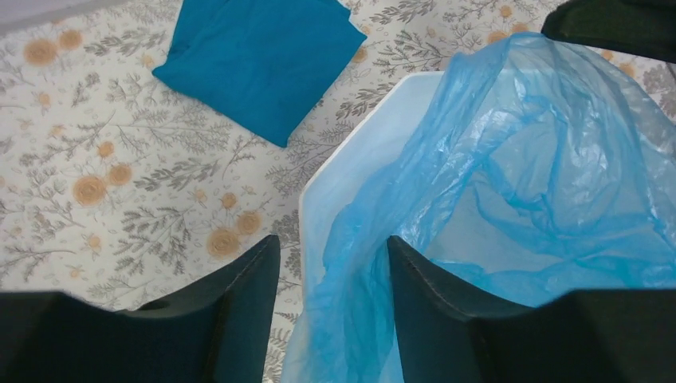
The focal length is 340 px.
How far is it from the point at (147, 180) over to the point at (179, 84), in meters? 0.130
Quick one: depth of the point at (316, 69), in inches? 18.3
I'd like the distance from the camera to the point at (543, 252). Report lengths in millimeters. 192
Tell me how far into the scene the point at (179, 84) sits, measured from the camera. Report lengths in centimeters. 44.2
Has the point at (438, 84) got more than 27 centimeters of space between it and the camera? no
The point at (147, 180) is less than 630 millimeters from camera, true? yes
